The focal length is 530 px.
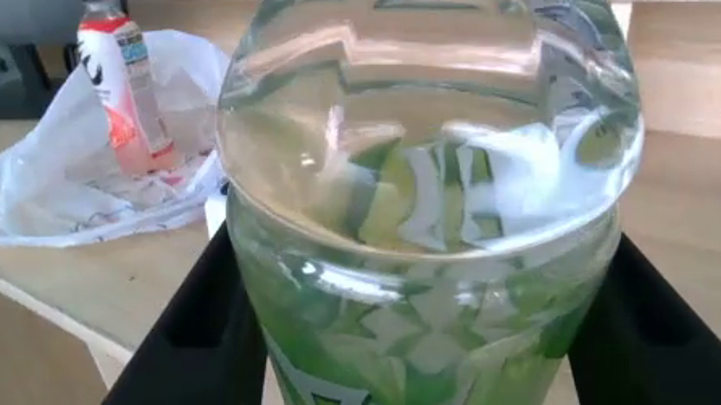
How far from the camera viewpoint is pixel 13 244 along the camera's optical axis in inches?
18.52

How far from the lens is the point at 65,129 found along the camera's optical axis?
600mm

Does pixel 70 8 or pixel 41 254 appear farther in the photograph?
pixel 70 8

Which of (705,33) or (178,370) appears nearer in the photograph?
(178,370)

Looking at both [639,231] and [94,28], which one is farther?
[94,28]

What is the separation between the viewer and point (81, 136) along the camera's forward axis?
2.031 ft

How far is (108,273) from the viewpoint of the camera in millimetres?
451

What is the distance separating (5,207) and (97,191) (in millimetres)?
90

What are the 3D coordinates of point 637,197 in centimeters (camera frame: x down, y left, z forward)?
(-0.4, -24.1, 45.3)

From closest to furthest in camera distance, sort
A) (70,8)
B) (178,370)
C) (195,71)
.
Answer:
1. (178,370)
2. (195,71)
3. (70,8)

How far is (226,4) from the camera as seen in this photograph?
0.832 meters

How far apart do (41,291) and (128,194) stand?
0.502ft

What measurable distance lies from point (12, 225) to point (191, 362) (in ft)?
1.699

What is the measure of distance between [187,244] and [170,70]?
0.835 ft

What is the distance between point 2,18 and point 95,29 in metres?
0.513

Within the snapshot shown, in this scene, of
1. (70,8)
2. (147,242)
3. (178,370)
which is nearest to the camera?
(178,370)

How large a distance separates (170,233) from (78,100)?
24.2cm

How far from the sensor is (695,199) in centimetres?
44.2

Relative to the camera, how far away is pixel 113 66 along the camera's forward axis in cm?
54.5

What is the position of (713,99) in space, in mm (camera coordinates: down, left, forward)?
(-102, -350, 514)

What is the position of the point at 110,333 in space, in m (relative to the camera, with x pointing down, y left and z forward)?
(0.095, 0.181, 0.387)

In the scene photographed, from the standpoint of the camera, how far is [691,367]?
0.245 ft

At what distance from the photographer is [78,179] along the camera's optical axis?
0.602 meters
